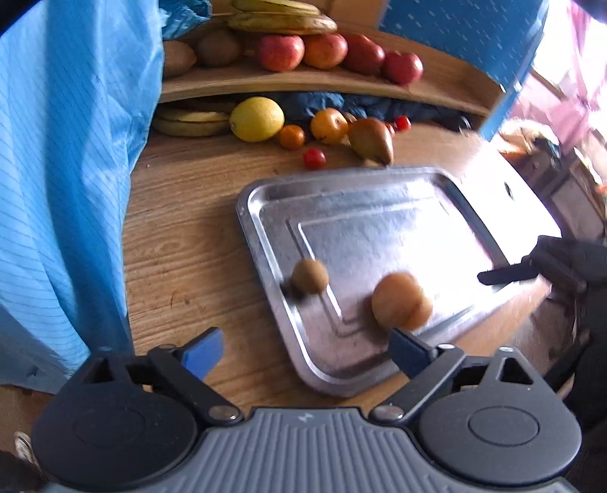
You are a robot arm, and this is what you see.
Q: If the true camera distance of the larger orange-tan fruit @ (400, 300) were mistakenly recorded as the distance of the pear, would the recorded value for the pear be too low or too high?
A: Too low.
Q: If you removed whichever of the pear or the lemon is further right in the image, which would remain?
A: The lemon.
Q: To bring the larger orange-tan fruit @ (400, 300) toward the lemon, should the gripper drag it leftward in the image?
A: Yes.
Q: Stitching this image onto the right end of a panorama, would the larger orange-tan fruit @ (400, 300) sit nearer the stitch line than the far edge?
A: No.
